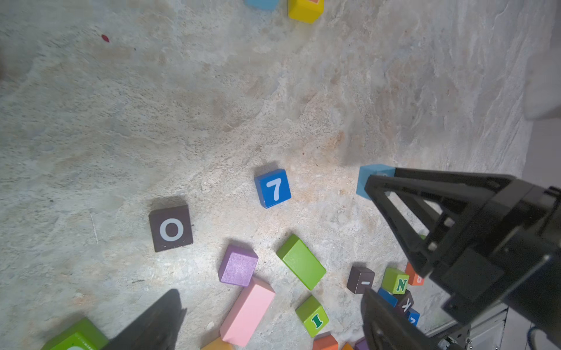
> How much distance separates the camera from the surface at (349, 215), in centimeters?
25.2 cm
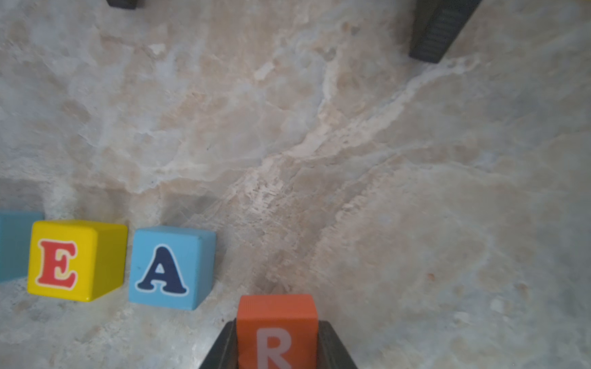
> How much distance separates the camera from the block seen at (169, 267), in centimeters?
9.0 cm
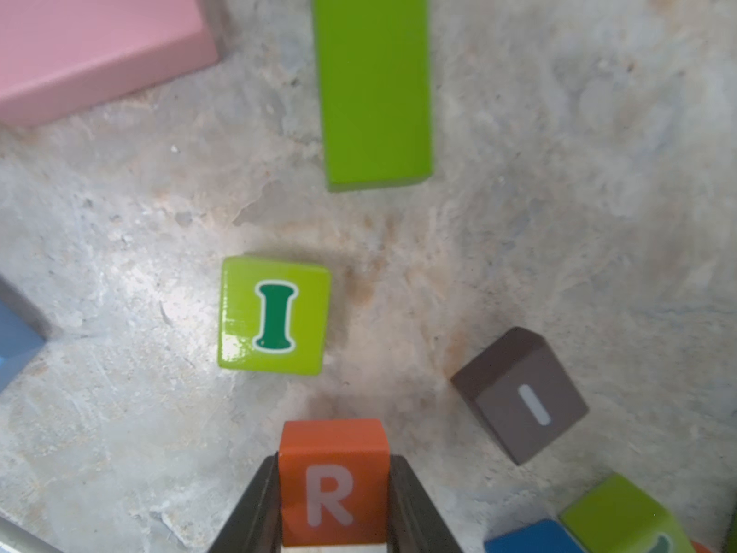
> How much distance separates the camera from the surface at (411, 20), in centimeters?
8.5 cm
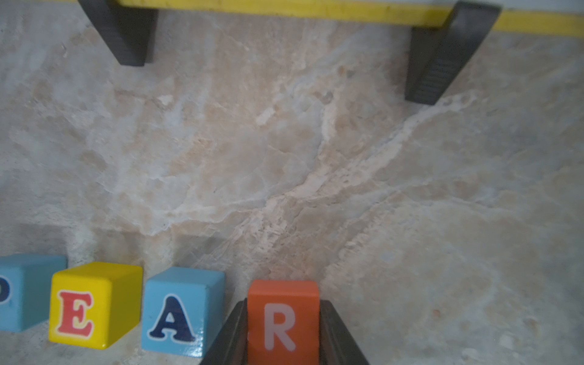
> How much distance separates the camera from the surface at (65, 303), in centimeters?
9.4 cm
